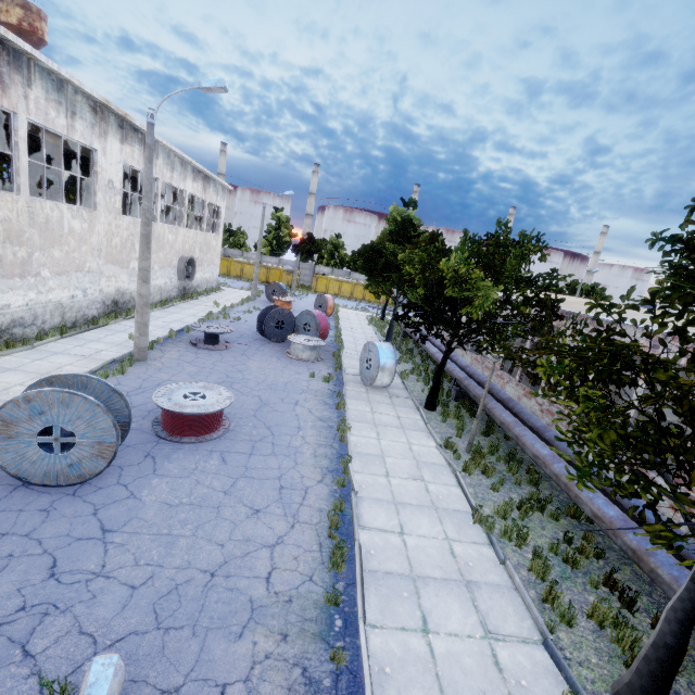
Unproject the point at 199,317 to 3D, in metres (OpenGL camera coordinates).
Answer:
(-9.68, 1.95, -22.69)

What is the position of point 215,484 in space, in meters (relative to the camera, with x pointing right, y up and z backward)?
(-2.95, -3.07, -7.76)

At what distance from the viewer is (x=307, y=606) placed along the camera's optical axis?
5477 millimetres

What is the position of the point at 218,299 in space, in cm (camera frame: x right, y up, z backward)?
(-1134, 426, -3062)

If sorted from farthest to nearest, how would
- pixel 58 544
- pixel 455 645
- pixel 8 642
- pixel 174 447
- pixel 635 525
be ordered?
pixel 174 447 > pixel 635 525 > pixel 58 544 > pixel 455 645 > pixel 8 642

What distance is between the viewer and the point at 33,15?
228 feet

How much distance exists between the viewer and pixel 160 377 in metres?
12.7

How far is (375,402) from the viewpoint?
14.2 meters

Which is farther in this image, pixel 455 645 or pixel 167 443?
pixel 167 443

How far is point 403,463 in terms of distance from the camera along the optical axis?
10.1m

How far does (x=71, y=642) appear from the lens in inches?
175

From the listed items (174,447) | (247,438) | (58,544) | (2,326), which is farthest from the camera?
(2,326)

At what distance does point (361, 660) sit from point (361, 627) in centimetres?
39

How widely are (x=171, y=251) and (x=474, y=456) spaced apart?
23.6 meters

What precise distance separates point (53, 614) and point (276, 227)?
2227 inches

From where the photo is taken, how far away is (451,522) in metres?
7.99

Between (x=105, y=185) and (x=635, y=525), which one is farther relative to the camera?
(x=105, y=185)

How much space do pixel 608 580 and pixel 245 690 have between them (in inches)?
280

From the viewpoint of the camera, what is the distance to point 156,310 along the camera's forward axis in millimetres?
22312

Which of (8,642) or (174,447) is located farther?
(174,447)

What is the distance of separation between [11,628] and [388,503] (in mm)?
6478

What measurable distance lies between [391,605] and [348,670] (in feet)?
4.15

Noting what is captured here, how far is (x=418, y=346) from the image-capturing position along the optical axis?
2611 centimetres
